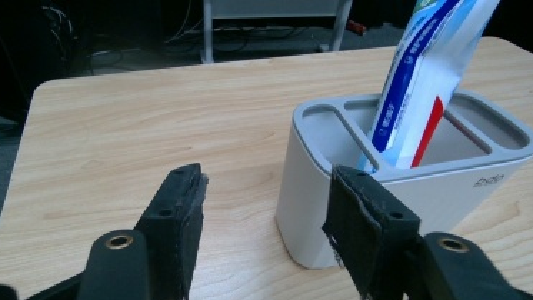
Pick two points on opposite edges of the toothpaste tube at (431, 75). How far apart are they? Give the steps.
True size ≈ 4.6 cm
Edge pixels: (394, 58), (455, 87)
Size in pixels = √((455 - 394)² + (87 - 58)²) = 68 px
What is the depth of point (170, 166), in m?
0.321
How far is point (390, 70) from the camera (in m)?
0.205
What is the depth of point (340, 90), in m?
0.434
